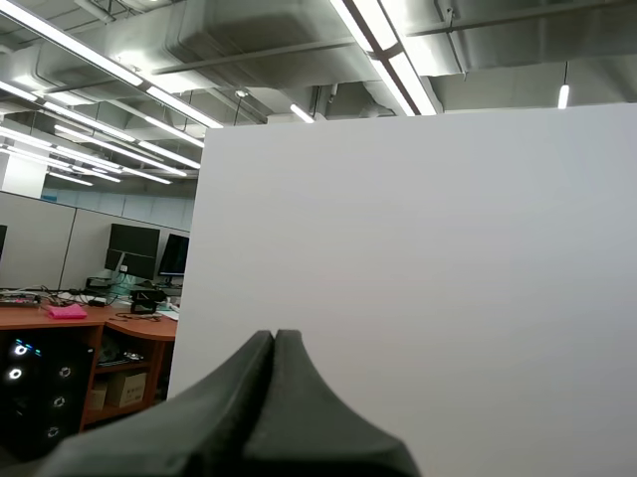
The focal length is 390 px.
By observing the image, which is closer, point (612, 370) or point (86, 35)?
point (612, 370)

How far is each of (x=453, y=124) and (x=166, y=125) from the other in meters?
3.97

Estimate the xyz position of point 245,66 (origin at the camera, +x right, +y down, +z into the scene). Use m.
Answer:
(-0.483, -1.129, 2.449)

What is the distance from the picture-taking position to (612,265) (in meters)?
0.49

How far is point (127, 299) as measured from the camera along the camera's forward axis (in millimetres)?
2773

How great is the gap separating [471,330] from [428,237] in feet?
0.50

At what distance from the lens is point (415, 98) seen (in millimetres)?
2364

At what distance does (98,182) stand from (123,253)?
2930 millimetres

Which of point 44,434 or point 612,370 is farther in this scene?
point 44,434

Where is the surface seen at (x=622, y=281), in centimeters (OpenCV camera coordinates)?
(38.0, 5.0, 48.1)

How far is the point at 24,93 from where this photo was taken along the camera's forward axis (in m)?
3.63

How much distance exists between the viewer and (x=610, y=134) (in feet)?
1.68

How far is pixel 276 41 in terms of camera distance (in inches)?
85.51

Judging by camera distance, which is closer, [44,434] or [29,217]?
[44,434]

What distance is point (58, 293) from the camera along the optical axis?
260.1 cm

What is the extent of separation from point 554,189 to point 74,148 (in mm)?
5570

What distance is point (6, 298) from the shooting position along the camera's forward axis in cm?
212.6

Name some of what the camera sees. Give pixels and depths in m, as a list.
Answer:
- plain white board [417,267]: 0.608 m
